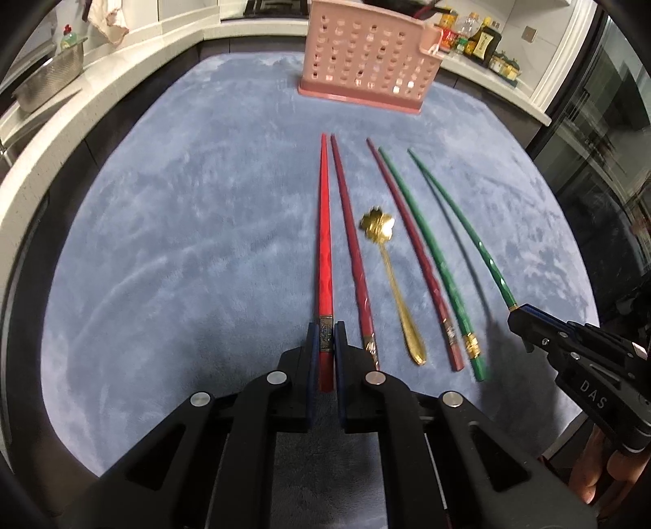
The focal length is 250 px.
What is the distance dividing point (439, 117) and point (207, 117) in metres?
0.344

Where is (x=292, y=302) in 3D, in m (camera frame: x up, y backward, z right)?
(-0.025, -0.159, -0.022)

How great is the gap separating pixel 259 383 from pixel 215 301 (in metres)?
0.094

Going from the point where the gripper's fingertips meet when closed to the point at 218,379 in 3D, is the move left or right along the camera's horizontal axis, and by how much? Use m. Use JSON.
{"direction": "left", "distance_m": 0.065}

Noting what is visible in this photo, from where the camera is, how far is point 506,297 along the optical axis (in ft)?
0.512

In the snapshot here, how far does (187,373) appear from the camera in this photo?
0.127 metres

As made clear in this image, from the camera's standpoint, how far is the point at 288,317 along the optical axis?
15.4 cm

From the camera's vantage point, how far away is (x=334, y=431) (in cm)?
12.6

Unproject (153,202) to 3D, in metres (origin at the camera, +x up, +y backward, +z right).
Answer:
(0.054, -0.177, -0.152)

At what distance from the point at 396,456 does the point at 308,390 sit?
3.8 centimetres

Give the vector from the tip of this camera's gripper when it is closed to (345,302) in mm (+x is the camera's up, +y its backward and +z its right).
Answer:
(9, -35, 13)

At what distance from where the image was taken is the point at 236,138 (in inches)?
8.86

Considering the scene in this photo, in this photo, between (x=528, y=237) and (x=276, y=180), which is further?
(x=528, y=237)

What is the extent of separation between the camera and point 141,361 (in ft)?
0.403

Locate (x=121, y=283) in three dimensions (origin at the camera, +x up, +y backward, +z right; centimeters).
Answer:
(-1.5, -14.1, -15.4)

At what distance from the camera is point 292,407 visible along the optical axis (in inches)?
2.62

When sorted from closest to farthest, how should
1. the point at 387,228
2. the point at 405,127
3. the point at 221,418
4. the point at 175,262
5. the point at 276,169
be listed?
the point at 221,418, the point at 175,262, the point at 387,228, the point at 276,169, the point at 405,127

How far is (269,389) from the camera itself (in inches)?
2.76

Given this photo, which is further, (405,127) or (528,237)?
(405,127)

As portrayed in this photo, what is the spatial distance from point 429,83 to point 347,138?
0.179m

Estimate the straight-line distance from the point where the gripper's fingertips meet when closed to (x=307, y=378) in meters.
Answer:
0.052

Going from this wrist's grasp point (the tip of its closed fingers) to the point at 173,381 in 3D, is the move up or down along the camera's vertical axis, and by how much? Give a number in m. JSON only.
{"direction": "down", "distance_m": 0.039}

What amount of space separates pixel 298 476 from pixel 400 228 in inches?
7.79

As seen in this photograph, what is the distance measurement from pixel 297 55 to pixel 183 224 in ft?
1.492

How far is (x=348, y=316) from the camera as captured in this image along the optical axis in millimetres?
161

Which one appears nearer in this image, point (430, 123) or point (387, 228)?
point (387, 228)

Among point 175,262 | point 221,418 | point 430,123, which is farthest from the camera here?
point 430,123
